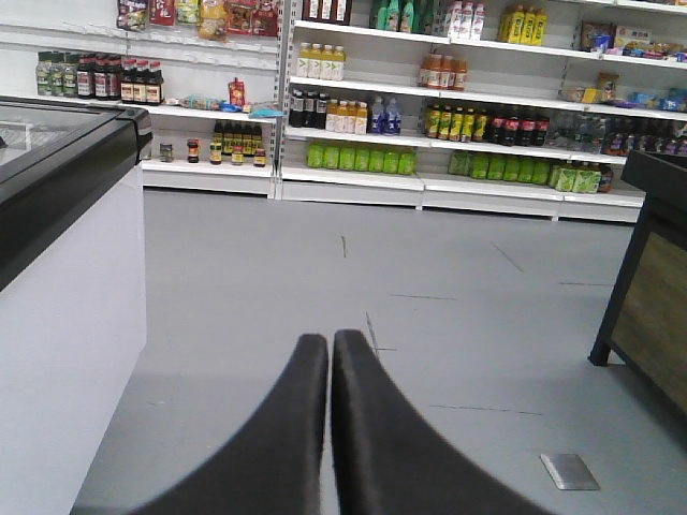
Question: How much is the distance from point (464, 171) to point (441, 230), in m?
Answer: 0.7

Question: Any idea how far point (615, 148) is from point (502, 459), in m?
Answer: 2.6

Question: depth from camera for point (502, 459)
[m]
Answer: 1.4

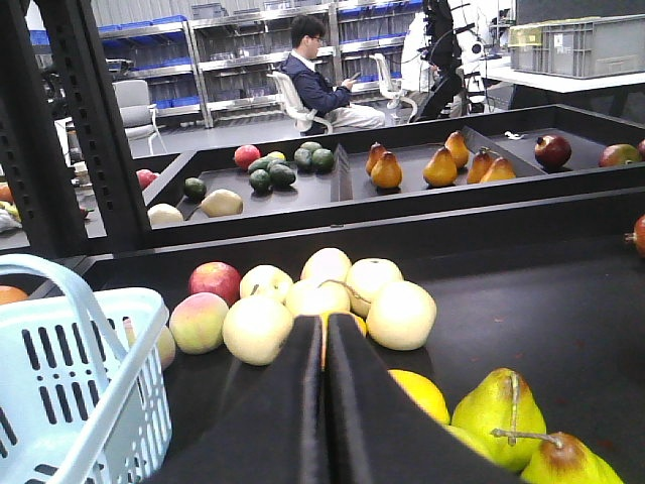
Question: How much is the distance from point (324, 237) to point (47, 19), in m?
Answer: 0.5

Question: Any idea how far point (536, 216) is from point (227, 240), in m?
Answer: 0.5

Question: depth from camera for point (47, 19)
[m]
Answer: 0.7

